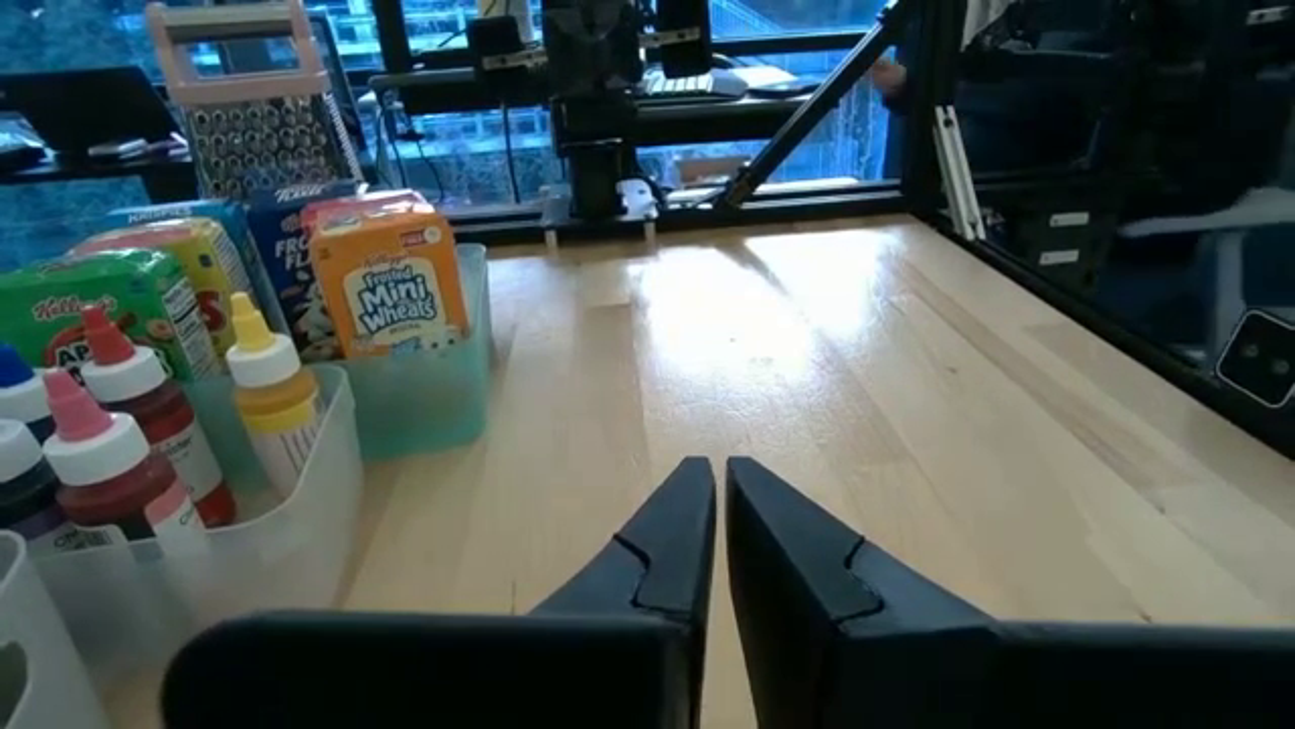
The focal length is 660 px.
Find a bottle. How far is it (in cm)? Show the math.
Location: (128, 383)
Endpoints: (83, 327), (233, 499)
Size in pixels = √((233 − 83)² + (499 − 327)²) = 228 px
Real size ≈ 10.6 cm
Depth = focal length × real size ÷ size in pixels = 660 × 10.6 ÷ 228 = 30.7 cm
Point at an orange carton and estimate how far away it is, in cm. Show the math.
Location: (385, 260)
Endpoints: (322, 291), (456, 269)
Size in pixels = √((456 − 322)² + (291 − 269)²) = 136 px
Real size ≈ 7.3 cm
Depth = focal length × real size ÷ size in pixels = 660 × 7.3 ÷ 136 = 35.4 cm
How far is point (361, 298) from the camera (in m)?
0.370
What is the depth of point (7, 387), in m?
0.271
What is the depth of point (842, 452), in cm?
36.4
